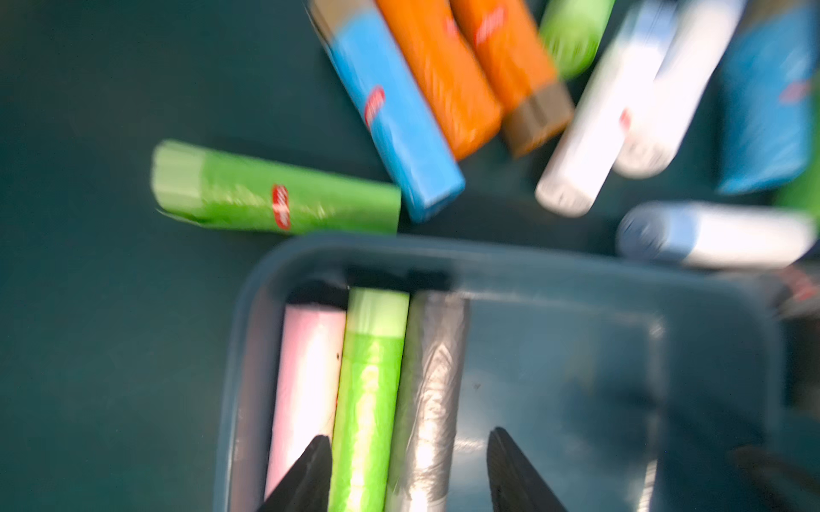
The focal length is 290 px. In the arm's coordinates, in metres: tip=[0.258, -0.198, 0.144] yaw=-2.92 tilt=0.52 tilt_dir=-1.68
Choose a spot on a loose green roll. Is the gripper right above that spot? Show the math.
Loose green roll: pixel (274, 199)
Where the gripper would land: (379, 359)
Gap right in the image ≈ -0.064 m
Gap up in the image ≈ 0.094 m
Image right, in the arm's axes = (cos(yaw), sin(yaw)) = (cos(-2.92), sin(-2.92)) = (-0.976, -0.220)
Image up, in the arm's axes = (-sin(yaw), cos(yaw)) = (0.220, -0.976)
Move = gap right × image right + gap up × image up = -0.064 × (-0.976, -0.220) + 0.094 × (0.220, -0.976) = (0.083, -0.078) m
Goal = tip + move = (0.258, -0.198) + (0.083, -0.078) = (0.341, -0.276) m
Distance to move = √(0.083² + (-0.078)²) = 0.114 m
Lined up (within 0.02 m)? 0.114 ≥ 0.02, so no
